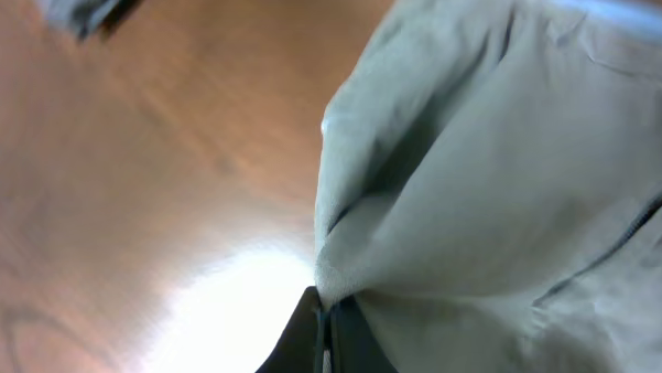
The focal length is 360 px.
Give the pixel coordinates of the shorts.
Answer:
(496, 173)

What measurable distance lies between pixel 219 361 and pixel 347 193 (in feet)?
0.501

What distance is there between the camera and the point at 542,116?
21.5 centimetres

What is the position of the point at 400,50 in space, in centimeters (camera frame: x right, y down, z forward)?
(4.5, -8.8, 23.0)

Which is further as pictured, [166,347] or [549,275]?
[166,347]

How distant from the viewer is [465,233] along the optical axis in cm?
22.4

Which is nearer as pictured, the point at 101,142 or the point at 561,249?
the point at 561,249

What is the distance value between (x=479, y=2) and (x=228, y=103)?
0.183 metres

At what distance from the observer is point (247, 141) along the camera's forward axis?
0.858ft

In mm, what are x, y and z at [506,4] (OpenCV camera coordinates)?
(107, -110, 216)

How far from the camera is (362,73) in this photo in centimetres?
24.0

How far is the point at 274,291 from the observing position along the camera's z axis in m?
0.251

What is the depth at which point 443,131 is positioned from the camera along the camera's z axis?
0.229 meters

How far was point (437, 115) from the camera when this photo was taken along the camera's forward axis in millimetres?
232

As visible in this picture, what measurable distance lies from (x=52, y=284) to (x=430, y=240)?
0.999 feet

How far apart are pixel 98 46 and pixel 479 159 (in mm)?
314

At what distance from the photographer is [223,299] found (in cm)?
25.9
